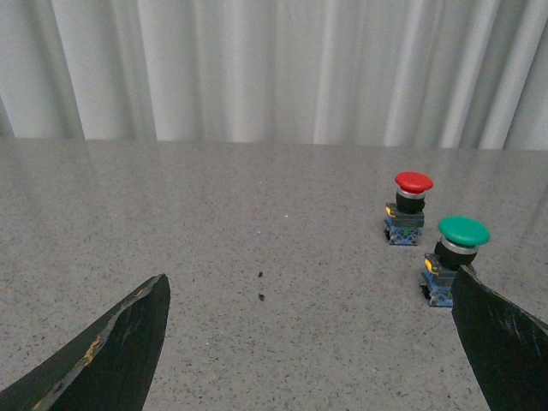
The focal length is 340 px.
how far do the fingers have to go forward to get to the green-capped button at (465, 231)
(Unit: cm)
The green-capped button at (465, 231) is 14.9 centimeters ahead.
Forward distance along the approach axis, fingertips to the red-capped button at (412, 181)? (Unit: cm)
Roughly 24.1 centimeters.
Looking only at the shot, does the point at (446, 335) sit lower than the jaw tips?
Yes.
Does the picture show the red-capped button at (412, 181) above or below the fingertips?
In the picture, the red-capped button at (412, 181) is above the fingertips.
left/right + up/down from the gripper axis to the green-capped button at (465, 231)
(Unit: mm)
Move 144 millimeters to the right and 81 millimeters down.
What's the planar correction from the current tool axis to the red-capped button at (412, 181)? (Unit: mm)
In the end effector's frame, pointing the fingers straight at the red-capped button at (412, 181) calls for a shift of 134 millimeters to the right and 81 millimeters down.
